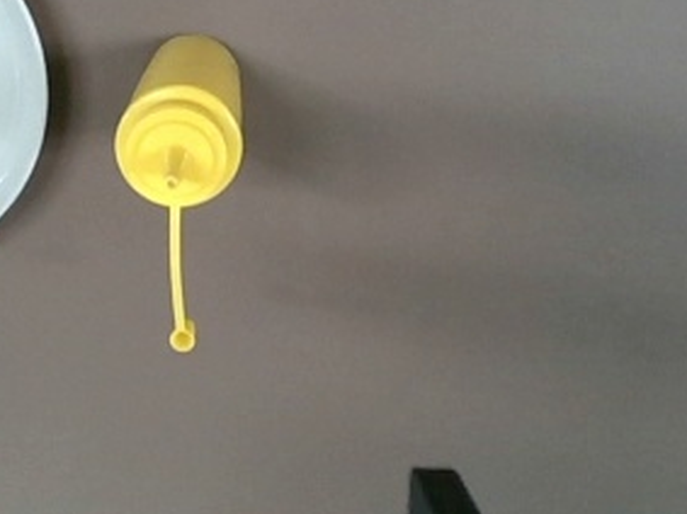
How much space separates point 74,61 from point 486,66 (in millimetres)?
209

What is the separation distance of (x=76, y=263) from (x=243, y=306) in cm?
9.5

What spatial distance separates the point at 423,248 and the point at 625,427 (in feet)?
0.523

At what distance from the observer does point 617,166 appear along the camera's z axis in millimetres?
506

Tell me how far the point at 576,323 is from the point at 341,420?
14.0 centimetres

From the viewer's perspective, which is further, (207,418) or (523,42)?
(207,418)

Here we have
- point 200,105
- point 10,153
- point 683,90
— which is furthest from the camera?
point 683,90

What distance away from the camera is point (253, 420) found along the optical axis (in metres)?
0.548

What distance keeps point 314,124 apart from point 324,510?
234 millimetres

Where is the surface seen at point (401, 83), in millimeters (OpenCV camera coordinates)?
(29, -88, 479)

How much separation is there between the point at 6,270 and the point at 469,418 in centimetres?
27.2

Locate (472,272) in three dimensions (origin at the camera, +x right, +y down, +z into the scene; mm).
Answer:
(67, 7, 523)

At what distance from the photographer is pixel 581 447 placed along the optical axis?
57.0 centimetres

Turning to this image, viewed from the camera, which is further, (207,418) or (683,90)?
(207,418)

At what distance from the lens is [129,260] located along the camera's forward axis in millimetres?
505

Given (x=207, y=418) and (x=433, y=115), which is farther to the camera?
(x=207, y=418)

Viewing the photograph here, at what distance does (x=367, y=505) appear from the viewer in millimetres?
575

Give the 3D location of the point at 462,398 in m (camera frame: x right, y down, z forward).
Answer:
(0.064, 0.078, 0.552)

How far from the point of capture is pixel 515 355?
0.544 meters

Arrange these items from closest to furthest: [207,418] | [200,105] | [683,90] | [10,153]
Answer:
1. [200,105]
2. [10,153]
3. [683,90]
4. [207,418]

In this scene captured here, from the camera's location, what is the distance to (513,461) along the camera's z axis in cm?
57.0

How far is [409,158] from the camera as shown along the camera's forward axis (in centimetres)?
49.5

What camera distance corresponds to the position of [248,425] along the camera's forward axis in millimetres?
549
